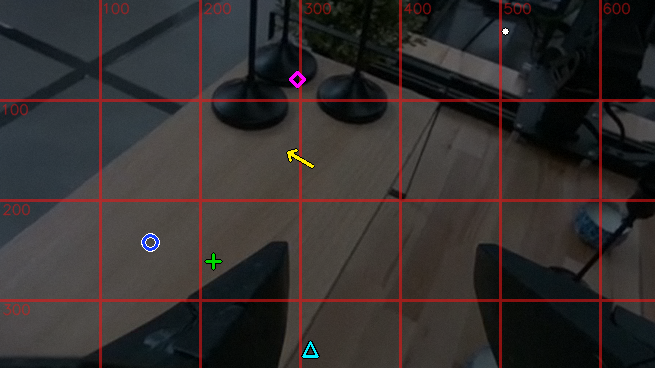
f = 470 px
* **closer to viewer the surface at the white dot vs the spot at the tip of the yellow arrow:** The spot at the tip of the yellow arrow.
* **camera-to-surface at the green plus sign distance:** 13 in.
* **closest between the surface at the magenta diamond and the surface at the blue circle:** The surface at the blue circle.
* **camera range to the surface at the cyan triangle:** 17 in.
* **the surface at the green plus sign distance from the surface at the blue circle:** 2 in.
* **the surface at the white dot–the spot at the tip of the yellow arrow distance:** 109 in.
